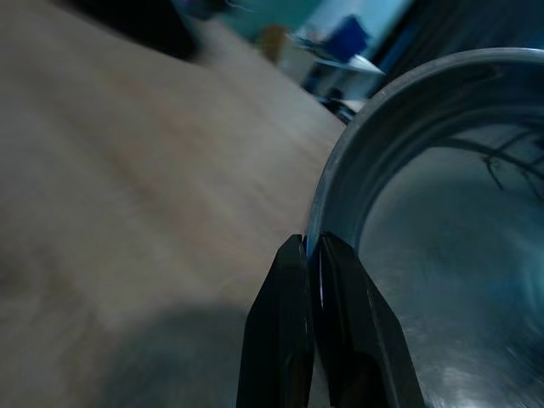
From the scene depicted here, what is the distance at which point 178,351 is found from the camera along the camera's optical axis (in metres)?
0.182

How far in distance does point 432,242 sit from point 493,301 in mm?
33

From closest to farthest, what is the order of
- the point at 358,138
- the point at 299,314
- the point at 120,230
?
1. the point at 299,314
2. the point at 358,138
3. the point at 120,230

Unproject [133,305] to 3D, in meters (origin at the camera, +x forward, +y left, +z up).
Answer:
(0.185, 0.075, -0.056)

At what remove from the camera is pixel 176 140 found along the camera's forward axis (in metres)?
0.320

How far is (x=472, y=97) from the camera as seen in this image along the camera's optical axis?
123 millimetres

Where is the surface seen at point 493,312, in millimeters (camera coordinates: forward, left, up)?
(130, -86, -43)

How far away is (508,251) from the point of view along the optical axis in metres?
0.137

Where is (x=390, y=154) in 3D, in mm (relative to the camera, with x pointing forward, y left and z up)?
(127, -45, 18)

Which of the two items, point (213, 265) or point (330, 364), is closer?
point (330, 364)

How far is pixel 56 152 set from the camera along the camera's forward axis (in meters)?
0.240

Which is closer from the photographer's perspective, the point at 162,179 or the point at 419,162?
the point at 419,162

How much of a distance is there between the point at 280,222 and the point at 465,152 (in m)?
0.181

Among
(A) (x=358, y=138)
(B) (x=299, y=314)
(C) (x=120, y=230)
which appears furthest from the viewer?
(C) (x=120, y=230)

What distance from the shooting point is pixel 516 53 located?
0.112 m

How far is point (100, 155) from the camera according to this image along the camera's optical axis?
25.8 centimetres

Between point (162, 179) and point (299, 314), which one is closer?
point (299, 314)

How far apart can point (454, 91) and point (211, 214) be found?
0.192 meters

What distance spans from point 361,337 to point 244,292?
0.168 m

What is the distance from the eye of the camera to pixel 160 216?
24.1cm

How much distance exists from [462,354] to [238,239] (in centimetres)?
16.9

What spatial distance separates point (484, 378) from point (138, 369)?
15.0cm

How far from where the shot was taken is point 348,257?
8.5 cm
